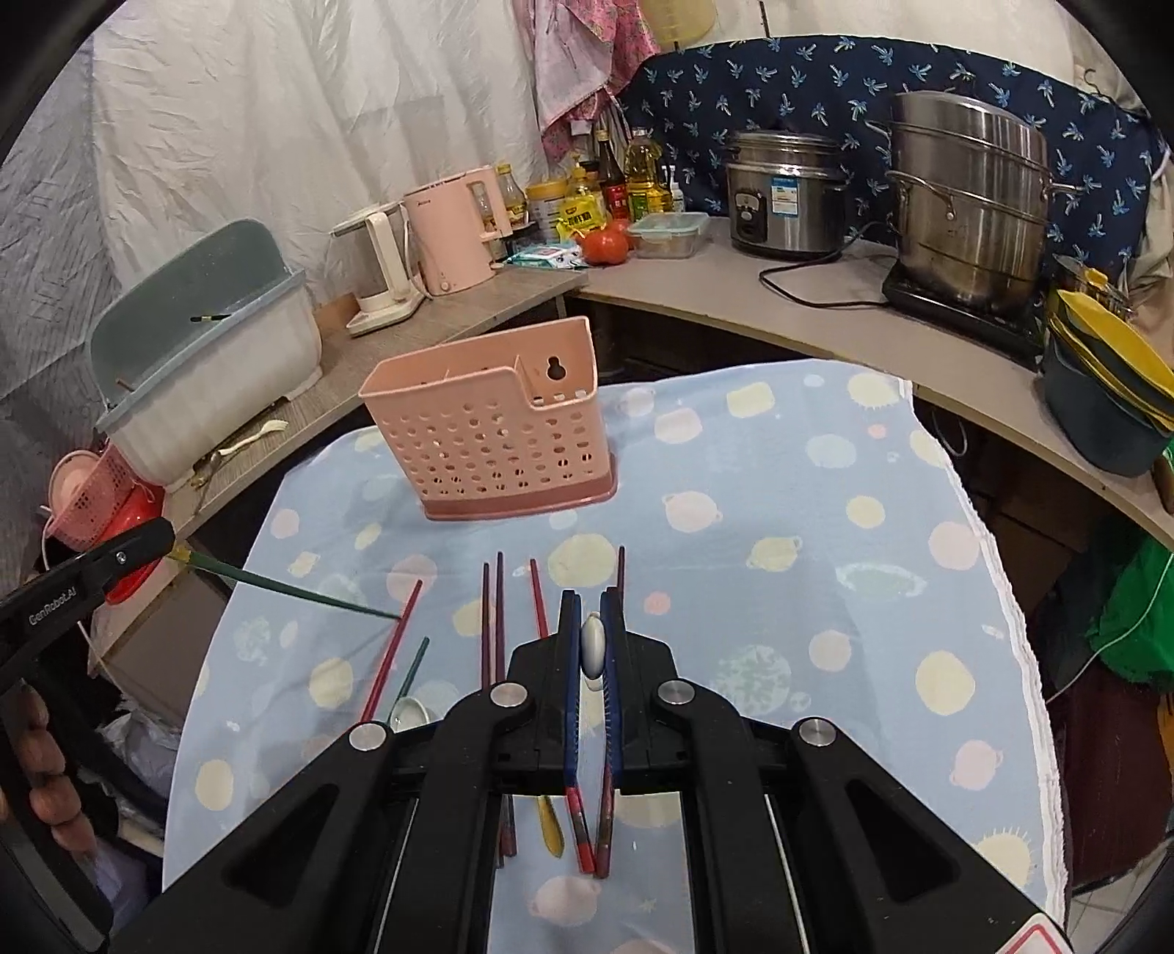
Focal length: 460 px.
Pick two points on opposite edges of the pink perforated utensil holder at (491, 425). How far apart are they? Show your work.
True span ≈ 16.0 cm
Edges: (469, 339), (504, 517)
Apparent span = √((504 − 469)² + (517 − 339)²) = 181 px
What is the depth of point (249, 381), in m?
0.514
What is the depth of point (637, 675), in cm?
7.8
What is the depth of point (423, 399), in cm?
32.2
